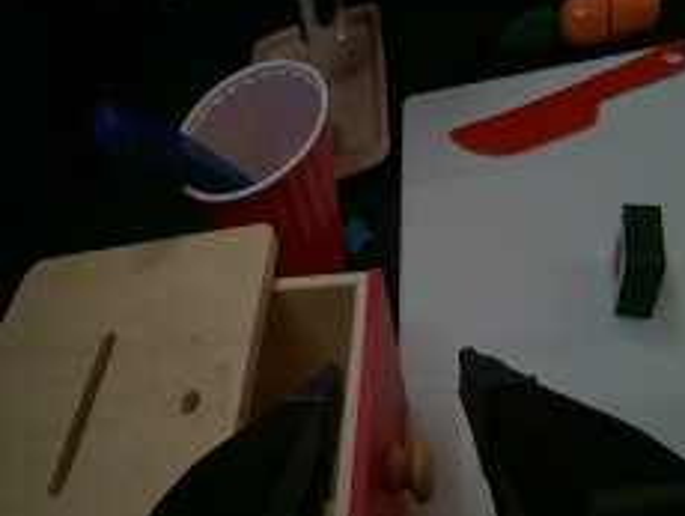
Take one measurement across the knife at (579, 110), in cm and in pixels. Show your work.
Actual size ≈ 3.2 cm
Edges: (570, 88), (586, 127)
Size in pixels = √((586 − 570)² + (127 − 88)²) = 42 px
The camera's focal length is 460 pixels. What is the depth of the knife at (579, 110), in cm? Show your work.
Distance = focal length × actual size ÷ size in pixels = 460 × 3.2 ÷ 42 = 35.0 cm
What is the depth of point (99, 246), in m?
0.398
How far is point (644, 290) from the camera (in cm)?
24.5
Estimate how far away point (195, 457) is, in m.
0.167
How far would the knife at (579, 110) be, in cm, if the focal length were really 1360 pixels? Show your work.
Distance = focal length × actual size ÷ size in pixels = 1360 × 3.2 ÷ 42 = 103.6 cm
